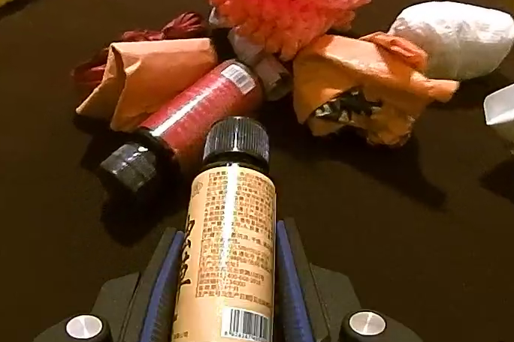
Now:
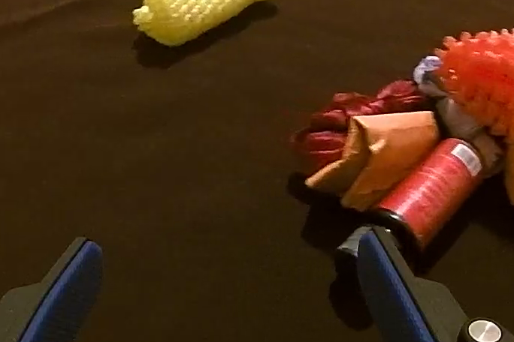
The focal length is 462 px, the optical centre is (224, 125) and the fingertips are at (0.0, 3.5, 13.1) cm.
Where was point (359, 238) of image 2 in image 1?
[115, 156]
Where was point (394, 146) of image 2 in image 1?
[154, 68]
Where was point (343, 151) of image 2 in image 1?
[103, 76]
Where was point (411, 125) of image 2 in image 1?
[179, 50]
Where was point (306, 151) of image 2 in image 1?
[82, 83]
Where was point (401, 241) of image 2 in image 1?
[157, 157]
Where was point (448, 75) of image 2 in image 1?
[222, 1]
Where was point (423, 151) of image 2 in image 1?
[195, 75]
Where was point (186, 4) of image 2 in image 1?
out of view
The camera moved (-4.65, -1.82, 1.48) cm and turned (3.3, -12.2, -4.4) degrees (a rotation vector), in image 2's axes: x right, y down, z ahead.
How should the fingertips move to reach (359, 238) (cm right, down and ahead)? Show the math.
In image 1: (115, 156)
Lens distortion: small
With the camera's turn undone = (115, 156) rotated by (-3.3, 12.2, 4.4) degrees = (212, 177)
Shift in x = 212 - 359 = -147 px
Pixels from centre = 212 - 224 = -12 px
Depth = (focal length * move right - pixels from centre * move ahead) / shift = (462 * (-4.65) - (-12) * 1.48) / (-147) = (-2148.3 - (-17.76)) / (-147) = -2130.54 / (-147) = 14.5 cm
Right of the camera ≈ 4.5 cm
Down from the camera ≈ 3.8 cm
From the fingertips = (right, down, depth) - fingertips = (4.5, 3.8, 14.5) - (0.0, 3.5, 13.1) = (4.5, 0.3, 1.4) cm
Between the fingers? maybe
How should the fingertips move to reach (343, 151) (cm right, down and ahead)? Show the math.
In image 1: (103, 76)
Lens distortion: small
With the camera's turn undone = (103, 76) rotated by (-3.3, 12.2, 4.4) degrees = (207, 99)
Shift in x = 207 - 343 = -136 px
Pixels from centre = 207 - 224 = -17 px
Depth = (focal length * move right - pixels from centre * move ahead) / shift = (462 * (-4.65) - (-17) * 1.48) / (-136) = (-2148.3 - (-25.16)) / (-136) = -2123.14 / (-136) = 15.6 cm
Right of the camera = (x - centre x) * depth / focal length = (343 - 224) * 15.6 / 462 = 4.0 cm
Down from the camera = (y - centre y) * depth / focal length = (151 - 125) * 15.6 / 462 = 0.9 cm
From the fingertips = (right, down, depth) - fingertips = (4.0, 0.9, 15.6) - (0.0, 3.5, 13.1) = (4.0, -2.6, 2.5) cm
Between the fingers? no
